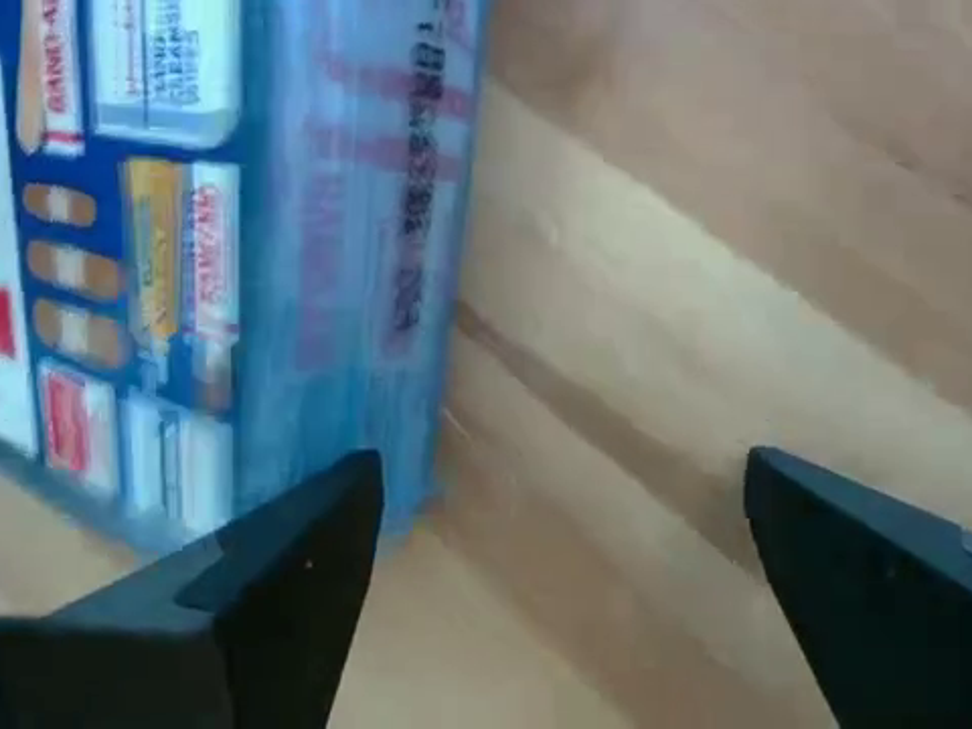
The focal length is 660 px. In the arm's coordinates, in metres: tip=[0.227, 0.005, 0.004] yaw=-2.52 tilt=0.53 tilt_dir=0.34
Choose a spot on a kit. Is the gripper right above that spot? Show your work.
Kit: pixel (183, 264)
Spot straight below the gripper: (609, 446)
Error right in the image ≈ -0.053 m
Error up in the image ≈ 0.036 m
Image right, in the arm's axes = (cos(yaw), sin(yaw)) = (cos(-2.52), sin(-2.52)) = (-0.813, -0.582)
Image up, in the arm's axes = (-sin(yaw), cos(yaw)) = (0.582, -0.813)
Move = error right * image right + error up * image up = -0.053 * (-0.813, -0.582) + 0.036 * (0.582, -0.813) = (0.064, 0.002) m
New position = tip + move = (0.227, 0.005) + (0.064, 0.002) = (0.291, 0.007) m
Distance to move = sqrt(0.064^2 + 0.002^2) = 0.064 m
Lined up (within 0.02 m)? 0.064 >= 0.02, so no
